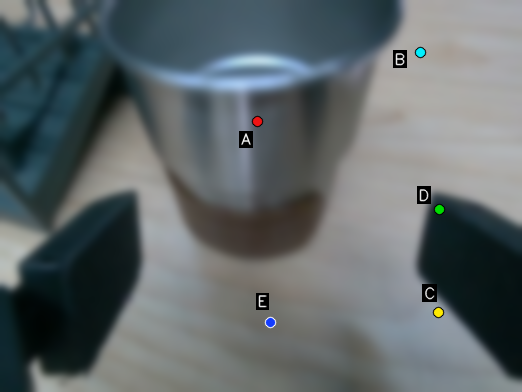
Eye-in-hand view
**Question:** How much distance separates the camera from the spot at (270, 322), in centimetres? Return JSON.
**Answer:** {"value_cm": 12.4}

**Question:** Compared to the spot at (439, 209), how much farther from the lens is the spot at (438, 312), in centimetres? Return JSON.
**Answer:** {"value_cm": 4.2}

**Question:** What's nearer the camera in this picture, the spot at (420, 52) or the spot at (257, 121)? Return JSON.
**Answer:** {"value": "spot at (257, 121)"}

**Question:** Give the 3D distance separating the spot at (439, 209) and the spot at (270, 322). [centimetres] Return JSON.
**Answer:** {"value_cm": 6.9}

